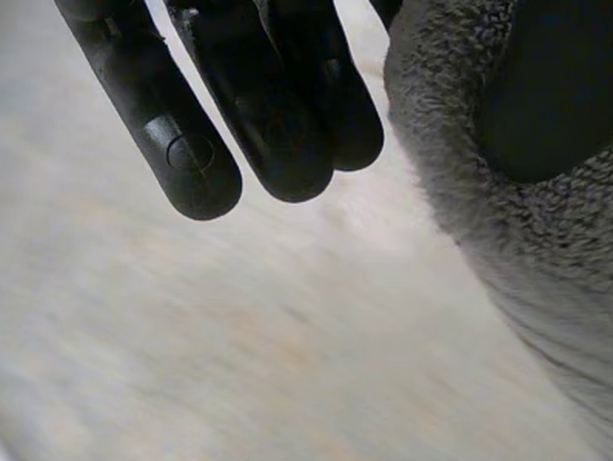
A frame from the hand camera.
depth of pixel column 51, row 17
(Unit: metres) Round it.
About 1.00 m.

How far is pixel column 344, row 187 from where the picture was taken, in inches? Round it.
Its depth is about 24 in.

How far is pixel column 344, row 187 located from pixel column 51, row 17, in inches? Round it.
Close to 26 in.

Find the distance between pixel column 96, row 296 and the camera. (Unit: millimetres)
It's 715 mm away.

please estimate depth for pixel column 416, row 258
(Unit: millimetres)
Maybe 546 mm.

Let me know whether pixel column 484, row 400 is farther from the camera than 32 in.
No.

